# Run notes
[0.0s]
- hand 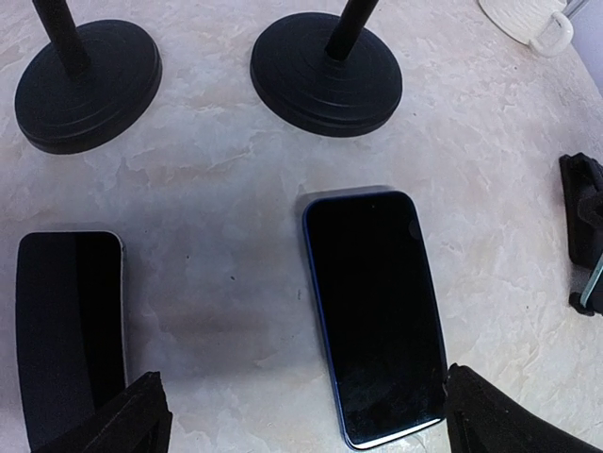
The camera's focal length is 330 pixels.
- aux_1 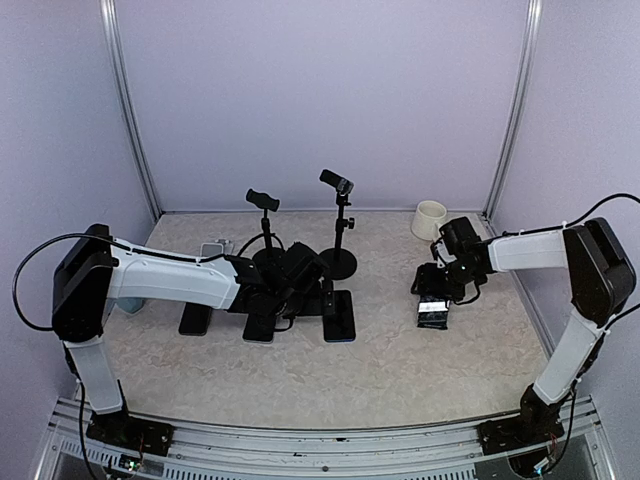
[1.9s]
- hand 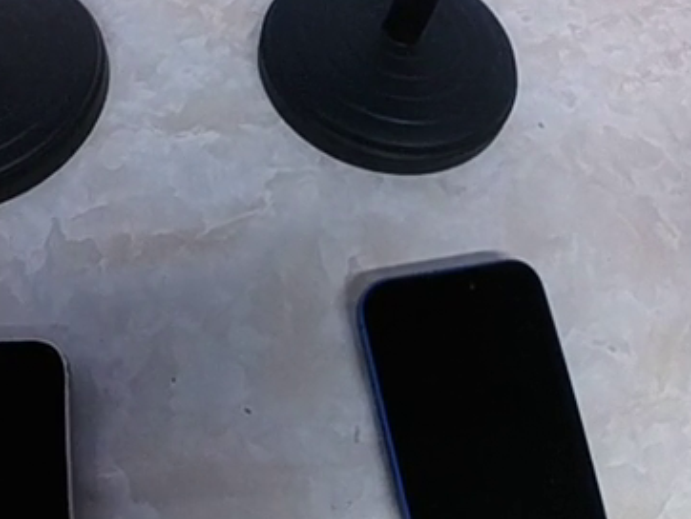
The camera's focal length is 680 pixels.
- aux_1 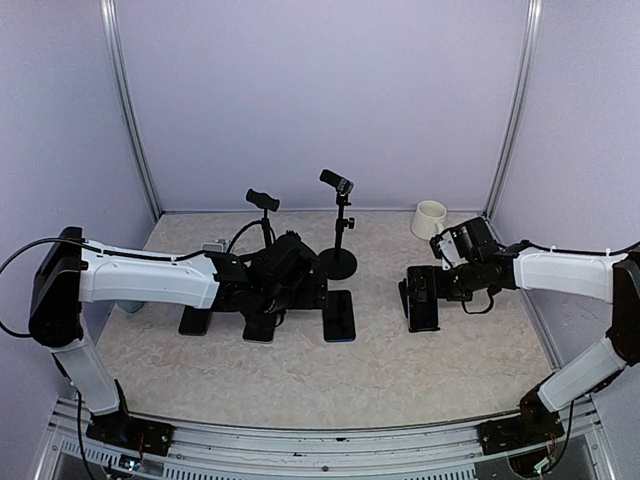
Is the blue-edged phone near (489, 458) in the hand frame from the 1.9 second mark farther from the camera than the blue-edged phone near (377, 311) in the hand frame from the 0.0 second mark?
yes
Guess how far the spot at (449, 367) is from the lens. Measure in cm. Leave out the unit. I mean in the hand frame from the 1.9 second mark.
22.8
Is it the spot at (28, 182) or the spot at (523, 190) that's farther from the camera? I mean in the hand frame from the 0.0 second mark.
spot at (523, 190)
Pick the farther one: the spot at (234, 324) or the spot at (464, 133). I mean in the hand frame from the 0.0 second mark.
spot at (464, 133)
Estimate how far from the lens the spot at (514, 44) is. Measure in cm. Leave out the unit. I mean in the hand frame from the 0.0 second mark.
31.5
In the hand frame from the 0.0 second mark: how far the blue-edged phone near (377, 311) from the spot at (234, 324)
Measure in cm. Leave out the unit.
7.8
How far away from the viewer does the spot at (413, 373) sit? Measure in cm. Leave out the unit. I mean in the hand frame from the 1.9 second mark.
22.5
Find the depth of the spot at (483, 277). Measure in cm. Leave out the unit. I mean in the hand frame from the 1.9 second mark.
24.2
